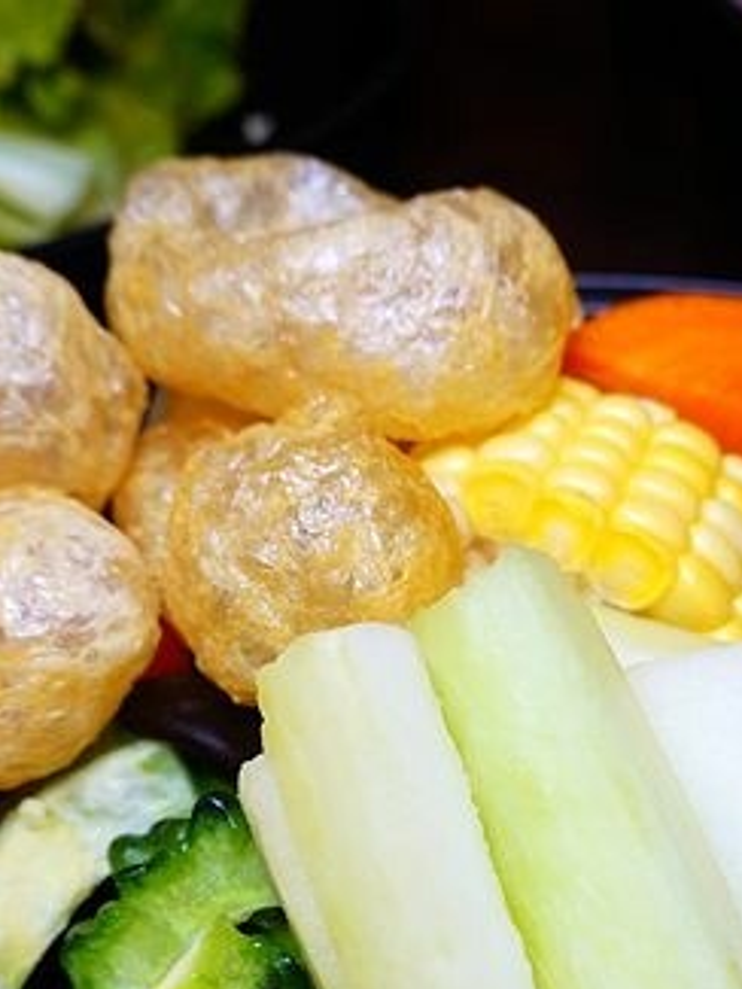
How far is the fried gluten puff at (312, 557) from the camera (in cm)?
17.0
